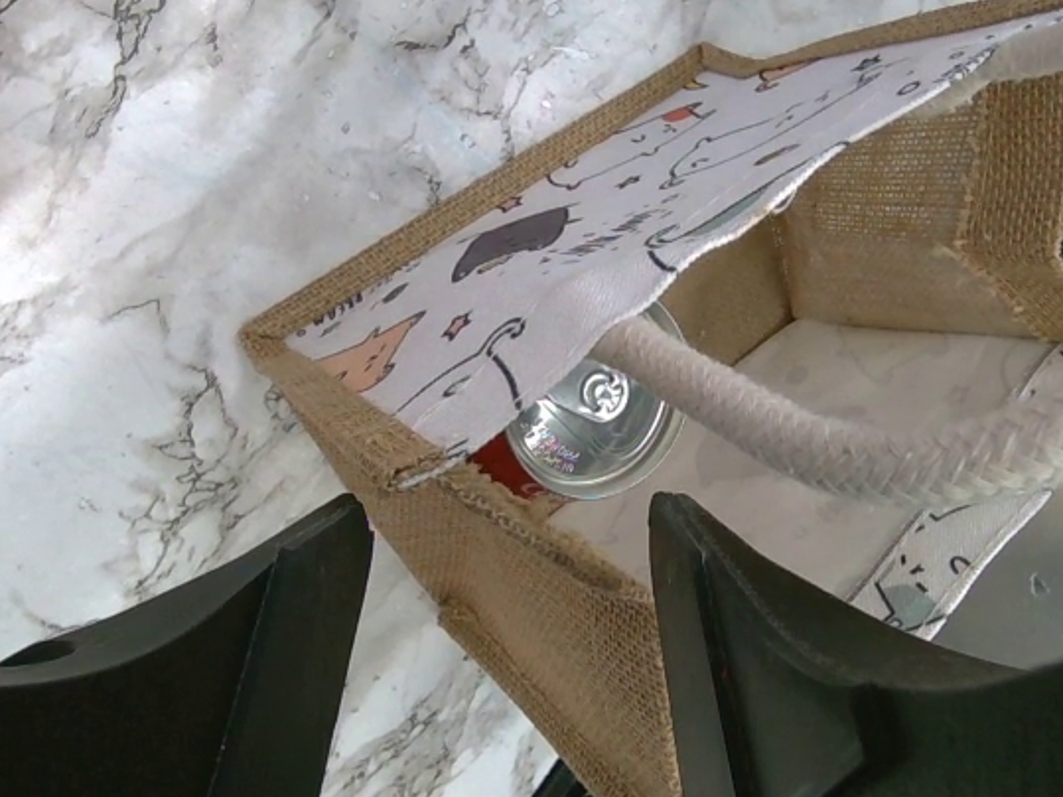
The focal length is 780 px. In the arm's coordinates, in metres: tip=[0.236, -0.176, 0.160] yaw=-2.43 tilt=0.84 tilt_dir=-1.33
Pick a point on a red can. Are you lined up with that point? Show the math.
Red can: at (588, 434)
Where the gripper would land if it went straight down: (342, 413)
Error right in the picture ≈ 0.034 m
Error up in the picture ≈ 0.007 m, ignoring height (the point only appears below the landing spot because of the viewpoint)
Picture right, in the arm's axes = (cos(yaw), sin(yaw)) = (cos(-2.43), sin(-2.43)) = (-0.757, -0.653)
Picture up, in the arm's axes = (-sin(yaw), cos(yaw)) = (0.653, -0.757)
Move = error right * picture right + error up * picture up = 0.034 * (-0.757, -0.653) + 0.007 * (0.653, -0.757) = (-0.021, -0.028) m
Goal = tip + move = (0.236, -0.176) + (-0.021, -0.028) = (0.215, -0.204) m
Distance to move = sqrt((-0.021)^2 + (-0.028)^2) = 0.035 m
Lined up (within 0.02 m)? 0.035 >= 0.02, so no
